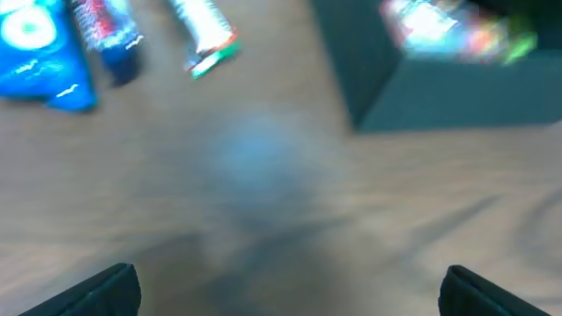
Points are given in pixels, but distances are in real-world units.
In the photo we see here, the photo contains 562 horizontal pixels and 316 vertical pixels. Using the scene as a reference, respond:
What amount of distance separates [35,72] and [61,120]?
0.031 meters

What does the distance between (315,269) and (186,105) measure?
0.456 ft

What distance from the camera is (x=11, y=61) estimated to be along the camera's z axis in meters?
0.186

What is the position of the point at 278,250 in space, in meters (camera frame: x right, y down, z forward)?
(-0.001, 0.054, 0.190)

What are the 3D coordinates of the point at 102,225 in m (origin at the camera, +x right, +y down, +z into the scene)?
(-0.097, 0.037, 0.179)

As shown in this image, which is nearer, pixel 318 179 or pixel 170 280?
pixel 170 280

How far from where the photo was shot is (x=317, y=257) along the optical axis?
0.192 meters

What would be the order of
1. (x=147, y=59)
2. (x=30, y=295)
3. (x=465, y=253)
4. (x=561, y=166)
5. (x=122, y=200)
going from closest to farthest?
(x=30, y=295)
(x=122, y=200)
(x=465, y=253)
(x=147, y=59)
(x=561, y=166)

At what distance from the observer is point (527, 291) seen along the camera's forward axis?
0.207 metres

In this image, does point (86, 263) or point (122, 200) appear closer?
point (86, 263)

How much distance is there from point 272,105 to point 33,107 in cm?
15.4

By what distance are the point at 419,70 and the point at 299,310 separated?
15.1 cm

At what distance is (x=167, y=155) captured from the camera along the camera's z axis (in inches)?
8.21

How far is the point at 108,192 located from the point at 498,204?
266mm

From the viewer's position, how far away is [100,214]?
7.18 inches

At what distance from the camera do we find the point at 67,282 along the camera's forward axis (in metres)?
0.162

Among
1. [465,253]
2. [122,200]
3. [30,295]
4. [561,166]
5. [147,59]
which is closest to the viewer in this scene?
[30,295]

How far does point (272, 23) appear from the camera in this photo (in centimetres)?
29.5

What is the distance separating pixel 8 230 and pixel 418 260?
23.2 centimetres

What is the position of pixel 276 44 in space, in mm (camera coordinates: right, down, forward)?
(-3, -97, 282)

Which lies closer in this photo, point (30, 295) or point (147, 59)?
point (30, 295)

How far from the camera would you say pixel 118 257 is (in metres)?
0.173

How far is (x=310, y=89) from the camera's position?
0.262 metres
